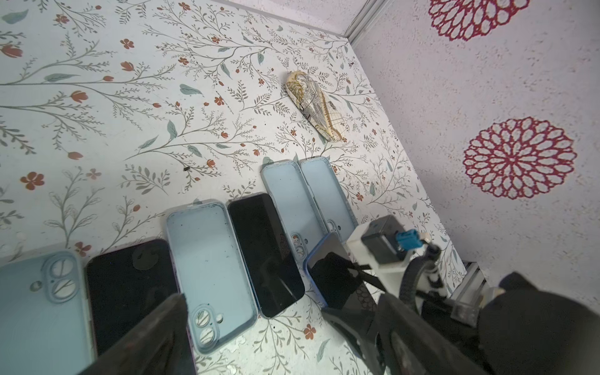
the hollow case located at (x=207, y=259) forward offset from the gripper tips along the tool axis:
12 cm
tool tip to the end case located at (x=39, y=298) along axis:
6 cm
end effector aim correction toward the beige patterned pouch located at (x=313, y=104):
right 5 cm, up 4 cm
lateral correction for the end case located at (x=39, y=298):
left
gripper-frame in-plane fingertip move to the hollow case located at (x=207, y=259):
left 9 cm, down 10 cm
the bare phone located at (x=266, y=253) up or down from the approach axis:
down
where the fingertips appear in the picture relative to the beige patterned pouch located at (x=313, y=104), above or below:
below
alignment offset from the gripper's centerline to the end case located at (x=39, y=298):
left 21 cm, down 7 cm
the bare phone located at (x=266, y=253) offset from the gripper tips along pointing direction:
15 cm
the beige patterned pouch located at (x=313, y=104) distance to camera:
41 cm
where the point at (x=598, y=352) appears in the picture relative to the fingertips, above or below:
below
